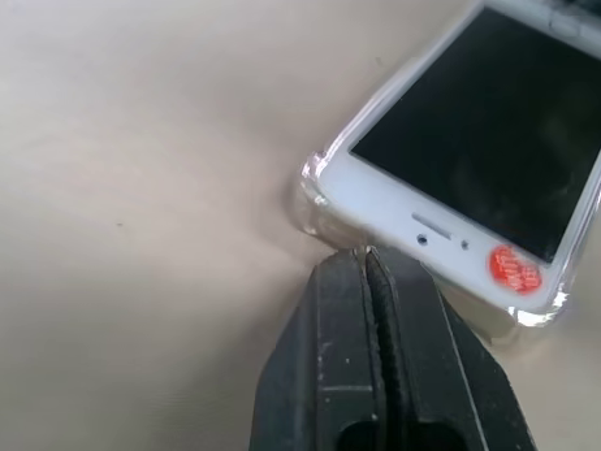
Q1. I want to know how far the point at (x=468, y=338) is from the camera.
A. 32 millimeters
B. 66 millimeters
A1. B

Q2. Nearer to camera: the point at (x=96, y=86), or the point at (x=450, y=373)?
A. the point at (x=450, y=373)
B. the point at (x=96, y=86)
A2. A

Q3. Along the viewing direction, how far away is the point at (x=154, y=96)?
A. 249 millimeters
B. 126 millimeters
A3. B

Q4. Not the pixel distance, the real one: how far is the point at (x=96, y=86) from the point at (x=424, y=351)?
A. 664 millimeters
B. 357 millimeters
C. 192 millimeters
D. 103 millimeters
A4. D

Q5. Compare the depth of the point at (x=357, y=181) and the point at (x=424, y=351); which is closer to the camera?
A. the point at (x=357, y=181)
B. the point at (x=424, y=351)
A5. B

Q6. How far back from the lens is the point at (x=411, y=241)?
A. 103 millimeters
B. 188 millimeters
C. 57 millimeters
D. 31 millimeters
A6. A

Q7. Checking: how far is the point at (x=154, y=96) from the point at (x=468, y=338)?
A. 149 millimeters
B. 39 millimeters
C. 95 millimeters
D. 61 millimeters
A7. C

